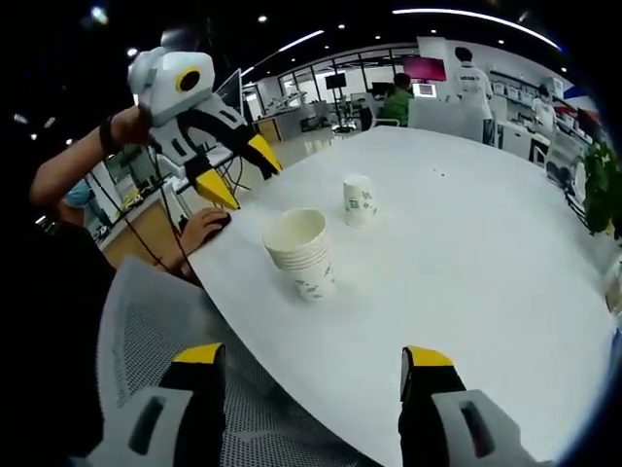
What is the distance between the camera and point (306,105), in cm? Reply in plain English. Point (306,105) appears at a camera distance of 429.7 centimetres.
Please tell me the depth of the single cup @ (359,199) as seen from the camera. In cm, please. Reply in plain English. The scene depth at the single cup @ (359,199) is 33.7 centimetres.
Compared with point (150,233), is the white oval table @ (486,253) farther from the camera? No.
Depth check: which is nearer the camera, point (315,112) or point (161,134)? Reply in plain English. The nearer to the camera, of point (315,112) and point (161,134), is point (161,134).
